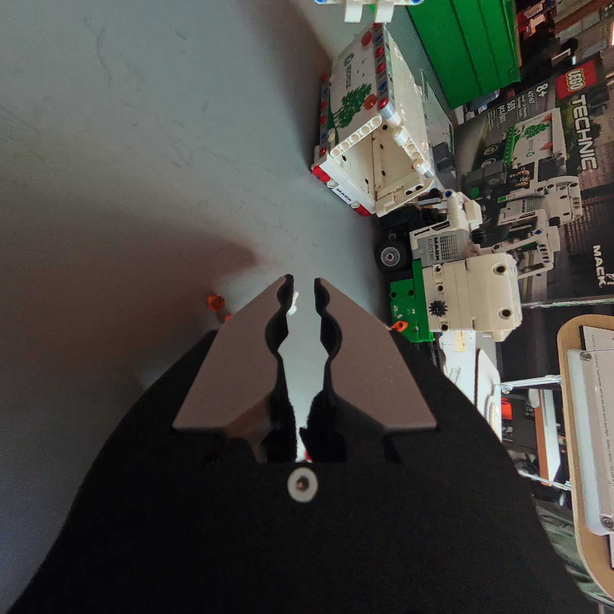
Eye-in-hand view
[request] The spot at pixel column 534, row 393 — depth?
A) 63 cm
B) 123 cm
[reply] B)
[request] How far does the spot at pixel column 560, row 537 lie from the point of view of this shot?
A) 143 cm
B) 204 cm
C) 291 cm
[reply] A)
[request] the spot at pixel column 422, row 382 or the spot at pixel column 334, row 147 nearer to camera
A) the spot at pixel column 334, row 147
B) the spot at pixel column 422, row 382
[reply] B)
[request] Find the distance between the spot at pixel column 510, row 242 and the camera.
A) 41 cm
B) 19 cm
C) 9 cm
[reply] A)
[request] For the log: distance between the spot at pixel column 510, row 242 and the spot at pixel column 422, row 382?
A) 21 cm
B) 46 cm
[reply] B)
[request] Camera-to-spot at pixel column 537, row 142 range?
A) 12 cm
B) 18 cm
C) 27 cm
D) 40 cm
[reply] D)
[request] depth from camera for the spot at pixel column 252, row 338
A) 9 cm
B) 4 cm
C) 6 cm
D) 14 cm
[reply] A)
